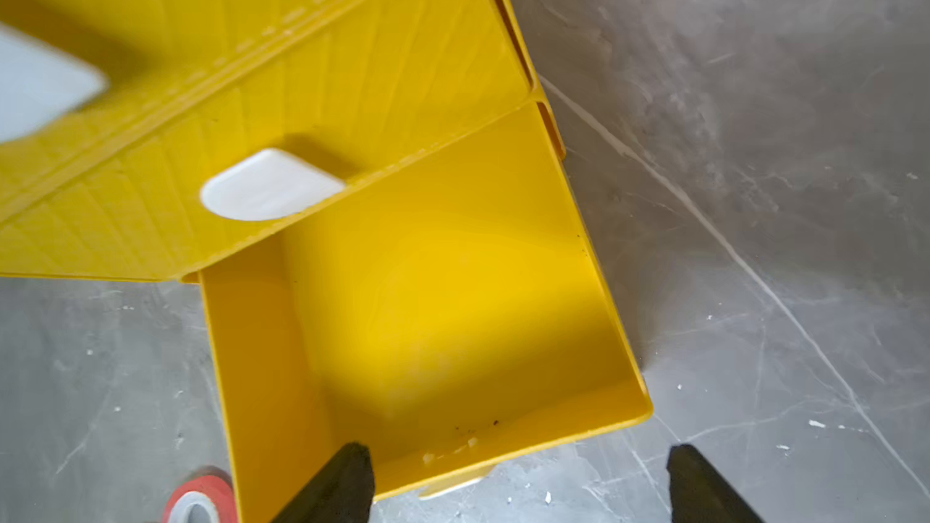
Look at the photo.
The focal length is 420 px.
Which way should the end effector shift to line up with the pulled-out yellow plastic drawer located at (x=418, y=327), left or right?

Left

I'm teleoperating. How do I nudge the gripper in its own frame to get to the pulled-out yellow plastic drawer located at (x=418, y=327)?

Left: 52 mm / down: 65 mm / forward: 124 mm

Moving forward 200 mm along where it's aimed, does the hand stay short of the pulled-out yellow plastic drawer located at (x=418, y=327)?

No

